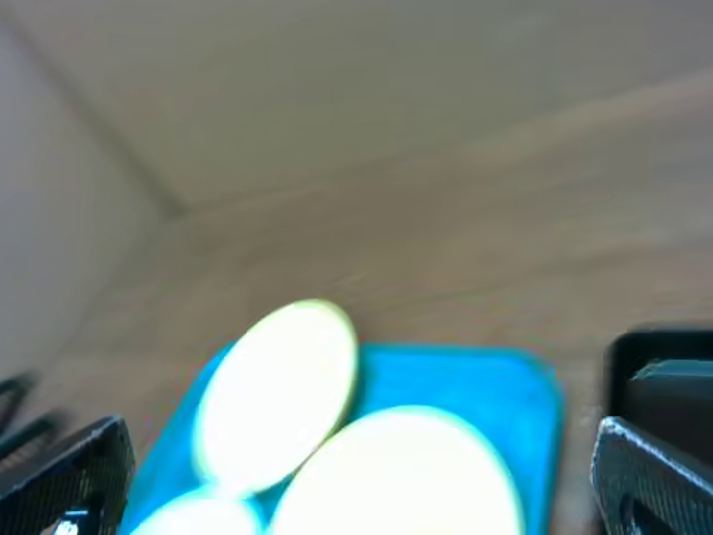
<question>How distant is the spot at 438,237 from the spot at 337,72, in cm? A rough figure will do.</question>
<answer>roughly 30 cm</answer>
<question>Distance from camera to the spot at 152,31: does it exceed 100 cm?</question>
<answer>no</answer>
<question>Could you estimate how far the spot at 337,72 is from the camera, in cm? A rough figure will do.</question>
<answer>roughly 68 cm</answer>
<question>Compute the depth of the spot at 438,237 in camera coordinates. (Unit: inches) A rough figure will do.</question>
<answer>roughly 21 in</answer>
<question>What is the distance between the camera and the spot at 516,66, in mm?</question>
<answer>roughly 580 mm</answer>
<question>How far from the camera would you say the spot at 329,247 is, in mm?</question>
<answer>roughly 655 mm</answer>
